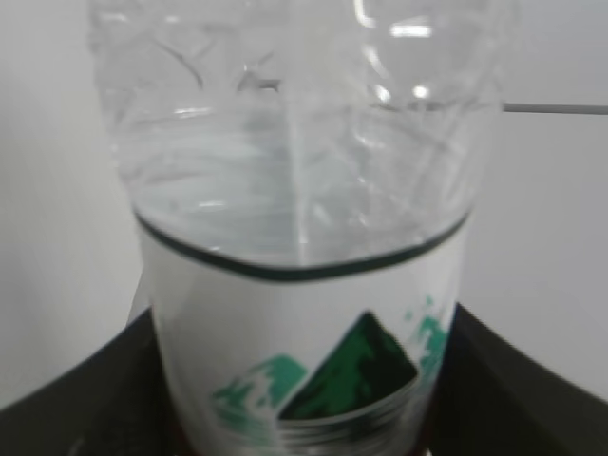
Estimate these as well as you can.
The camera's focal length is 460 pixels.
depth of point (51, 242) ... 21.0 centimetres
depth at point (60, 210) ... 21.4 centimetres
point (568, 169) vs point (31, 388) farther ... point (568, 169)
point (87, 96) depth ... 23.0 centimetres
